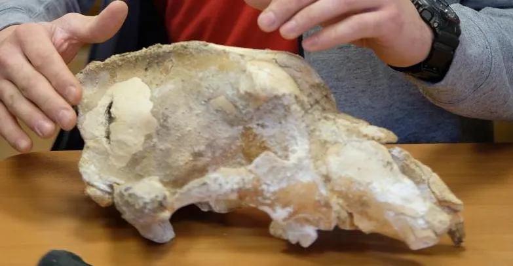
<question>length the fossil skull @ (247, 148) please
No need to be exact. Reply in plain English.</question>
<answer>30 cm or so.</answer>
<question>What's the camera depth reading for the fossil skull @ (247, 148)? No need to be exact. Reply in plain English.</question>
<answer>Estimated at 69 cm.</answer>
